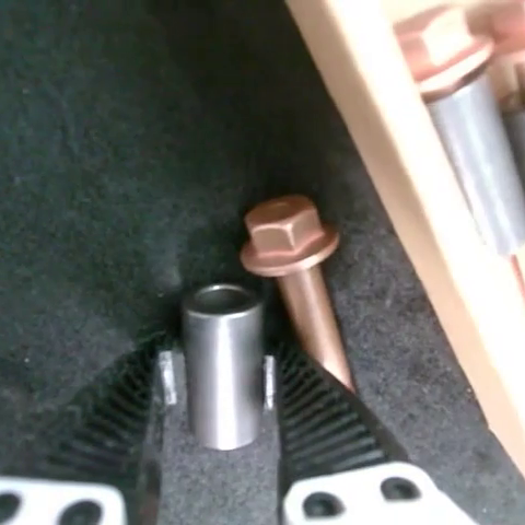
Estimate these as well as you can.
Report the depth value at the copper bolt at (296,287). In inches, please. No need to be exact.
4

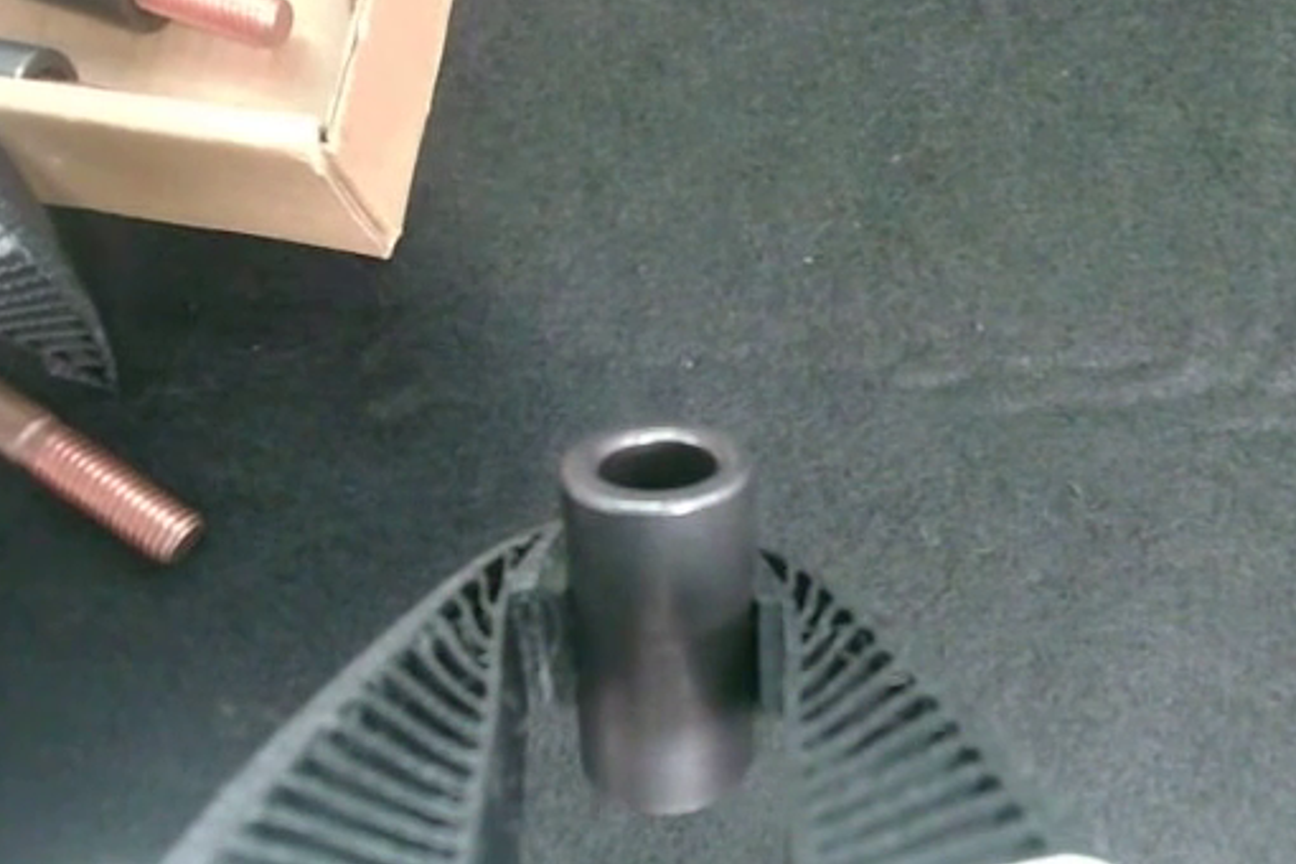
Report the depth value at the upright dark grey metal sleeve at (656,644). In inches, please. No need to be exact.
4

